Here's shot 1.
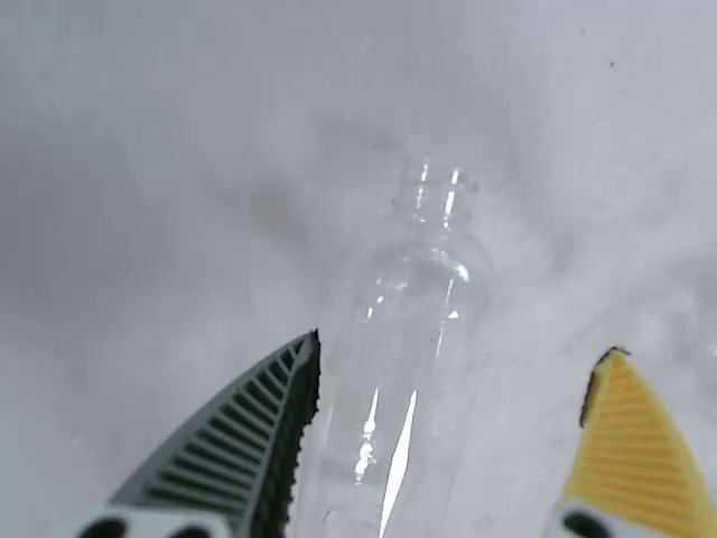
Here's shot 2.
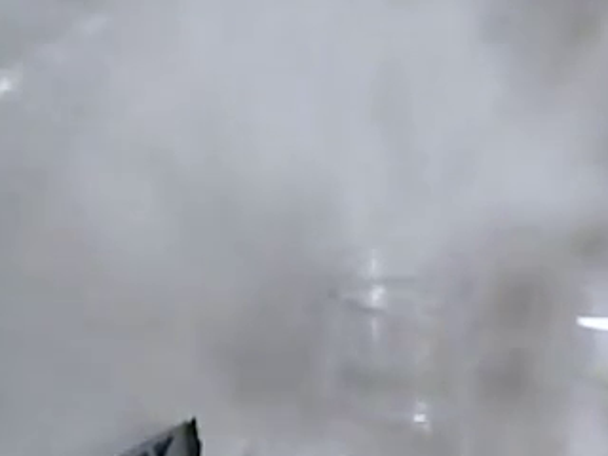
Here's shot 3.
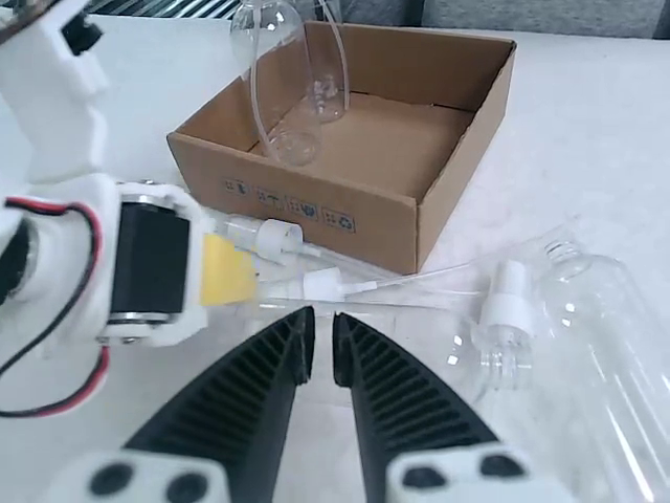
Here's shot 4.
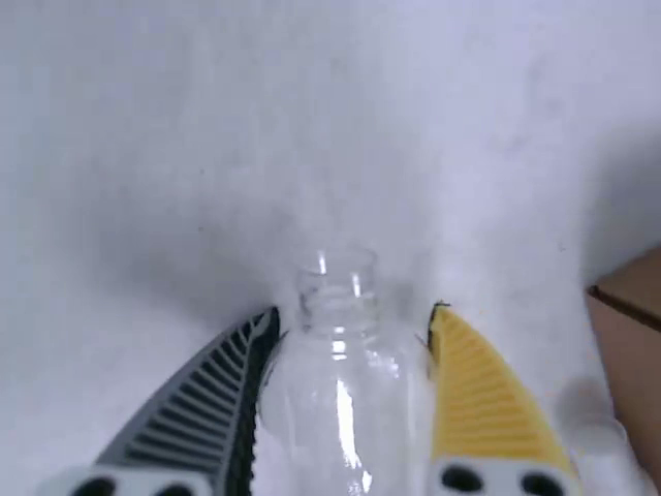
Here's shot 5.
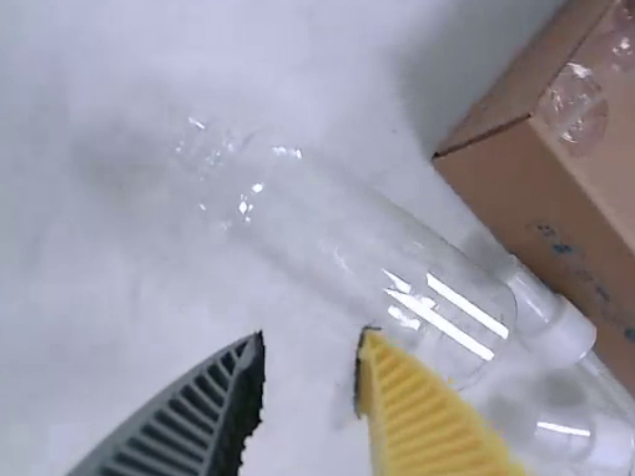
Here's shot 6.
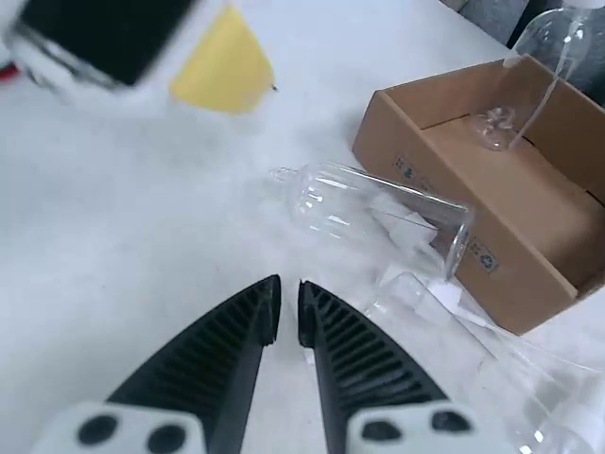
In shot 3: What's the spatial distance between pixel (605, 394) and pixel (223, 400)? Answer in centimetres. 17.1 cm
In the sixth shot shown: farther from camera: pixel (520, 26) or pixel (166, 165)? Pixel (520, 26)
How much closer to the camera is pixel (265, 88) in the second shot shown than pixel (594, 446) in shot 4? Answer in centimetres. 3.0 cm
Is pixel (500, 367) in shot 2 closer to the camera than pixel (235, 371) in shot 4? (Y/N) N
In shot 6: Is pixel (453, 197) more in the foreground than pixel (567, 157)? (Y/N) Y
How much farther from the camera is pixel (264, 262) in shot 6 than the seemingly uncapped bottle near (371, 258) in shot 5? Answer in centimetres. 4.4 cm
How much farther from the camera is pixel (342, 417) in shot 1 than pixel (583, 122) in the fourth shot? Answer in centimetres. 2.6 cm
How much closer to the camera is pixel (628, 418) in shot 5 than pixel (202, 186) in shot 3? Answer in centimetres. 5.3 cm
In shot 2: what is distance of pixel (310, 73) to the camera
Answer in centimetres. 11.6 cm
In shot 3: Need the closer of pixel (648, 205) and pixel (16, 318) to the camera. Pixel (16, 318)
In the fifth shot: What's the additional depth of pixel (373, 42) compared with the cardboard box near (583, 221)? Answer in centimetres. 3.2 cm
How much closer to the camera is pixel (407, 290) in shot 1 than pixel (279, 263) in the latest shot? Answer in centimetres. 9.5 cm
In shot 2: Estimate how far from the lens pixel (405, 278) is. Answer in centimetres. 12.4 cm
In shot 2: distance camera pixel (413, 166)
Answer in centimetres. 12.0 cm
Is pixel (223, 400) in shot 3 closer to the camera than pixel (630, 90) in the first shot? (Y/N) Y
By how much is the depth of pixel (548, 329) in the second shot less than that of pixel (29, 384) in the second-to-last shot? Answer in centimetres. 2.9 cm
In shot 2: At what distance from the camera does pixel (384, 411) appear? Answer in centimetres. 13.0 cm
